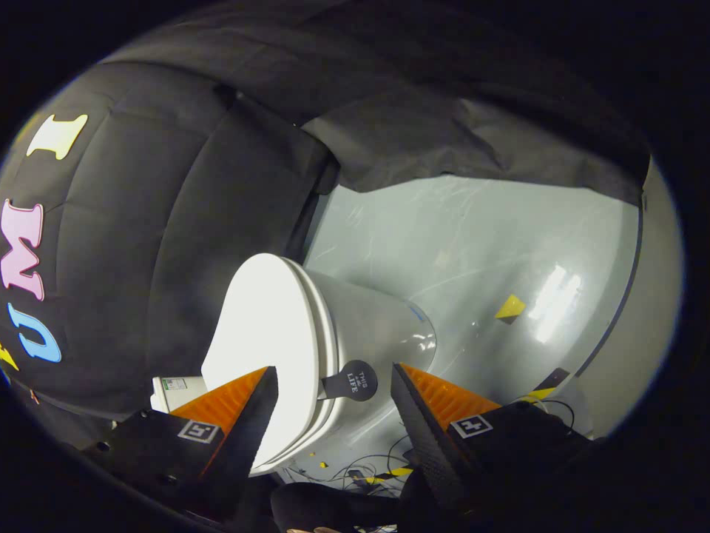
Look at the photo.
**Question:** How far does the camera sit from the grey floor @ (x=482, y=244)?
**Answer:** 0.572 metres

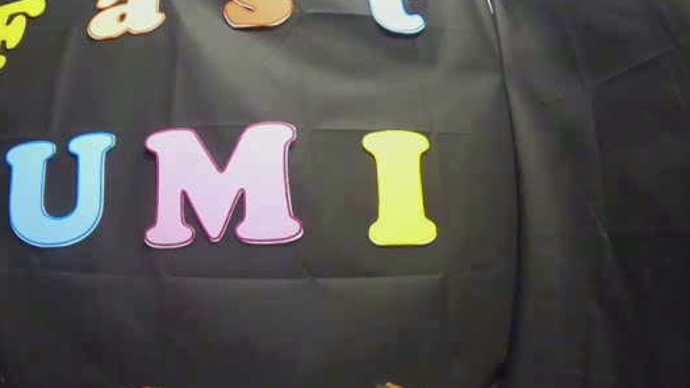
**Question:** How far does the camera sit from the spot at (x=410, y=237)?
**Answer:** 0.958 metres

